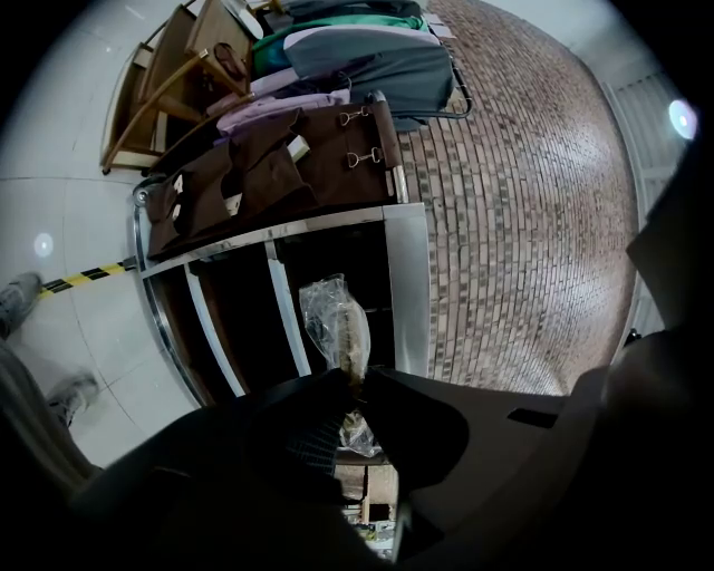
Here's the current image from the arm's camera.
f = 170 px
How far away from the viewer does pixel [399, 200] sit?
approximately 28.3 cm
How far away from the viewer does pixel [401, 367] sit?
approximately 35.0 cm
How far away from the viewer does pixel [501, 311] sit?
approximately 81.0 cm
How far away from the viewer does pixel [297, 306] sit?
approximately 38.1 cm
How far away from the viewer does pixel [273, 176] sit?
approximately 25.1 cm
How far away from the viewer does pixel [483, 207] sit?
approximately 69.8 cm
